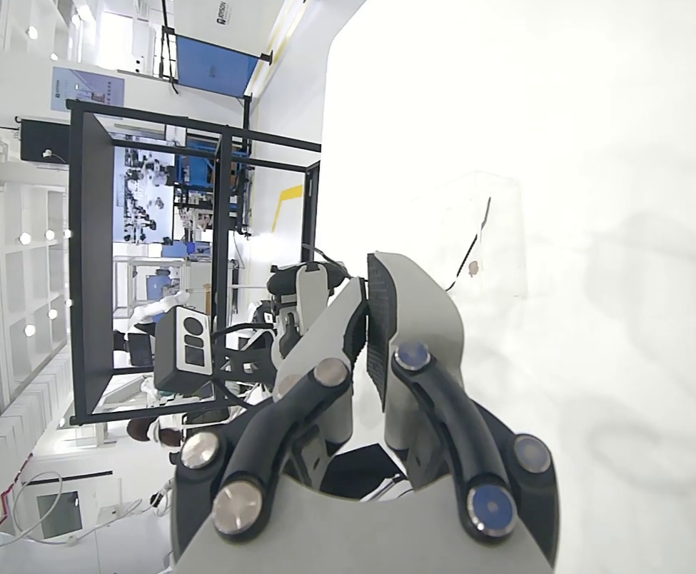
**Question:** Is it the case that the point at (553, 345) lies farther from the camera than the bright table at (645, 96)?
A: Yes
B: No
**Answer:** A

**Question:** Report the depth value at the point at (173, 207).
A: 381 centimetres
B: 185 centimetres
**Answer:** A

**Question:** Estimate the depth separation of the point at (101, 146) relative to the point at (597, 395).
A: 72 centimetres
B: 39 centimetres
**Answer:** A

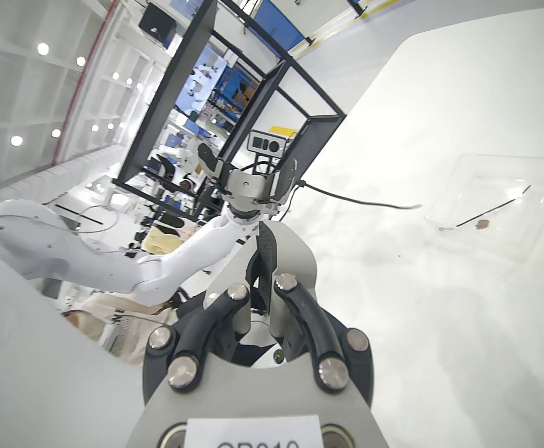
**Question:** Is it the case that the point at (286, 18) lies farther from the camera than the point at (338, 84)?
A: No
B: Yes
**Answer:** B

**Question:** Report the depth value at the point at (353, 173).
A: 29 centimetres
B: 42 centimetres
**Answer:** B

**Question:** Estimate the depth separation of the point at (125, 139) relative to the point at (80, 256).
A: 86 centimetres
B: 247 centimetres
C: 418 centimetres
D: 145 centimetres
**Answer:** C

